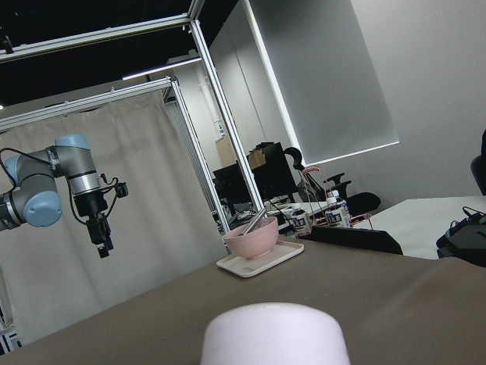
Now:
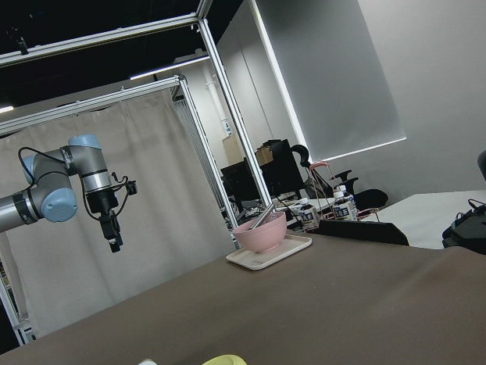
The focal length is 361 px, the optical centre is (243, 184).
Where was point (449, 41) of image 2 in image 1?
[442, 46]
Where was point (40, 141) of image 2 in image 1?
[27, 142]
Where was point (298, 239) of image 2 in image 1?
[290, 245]
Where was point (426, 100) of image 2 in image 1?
[419, 104]
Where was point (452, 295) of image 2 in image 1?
[448, 310]
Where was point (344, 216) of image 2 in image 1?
[336, 222]
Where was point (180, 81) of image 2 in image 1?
[172, 82]
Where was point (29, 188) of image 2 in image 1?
[11, 191]
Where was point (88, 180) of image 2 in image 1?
[76, 182]
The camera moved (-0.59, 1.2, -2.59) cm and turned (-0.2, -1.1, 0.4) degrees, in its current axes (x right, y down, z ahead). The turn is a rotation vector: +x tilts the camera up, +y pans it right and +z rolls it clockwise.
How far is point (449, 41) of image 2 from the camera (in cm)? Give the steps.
In image 1: (442, 46)
Lens distortion: small
With the camera's turn undone = (442, 46) rotated by (0.2, 1.1, -0.4) degrees = (450, 42)
Shift in x = 450 − 449 = 1 px, too small to triangulate
Depth by eye ≈ 256.5 cm
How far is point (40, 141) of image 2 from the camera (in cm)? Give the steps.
In image 1: (27, 142)
Lens distortion: small
With the camera's turn undone = (27, 142) rotated by (0.2, 1.1, -0.4) degrees = (36, 143)
Shift in x = 36 − 40 = -4 px, too small to triangulate
Depth by eye ≈ 180.8 cm
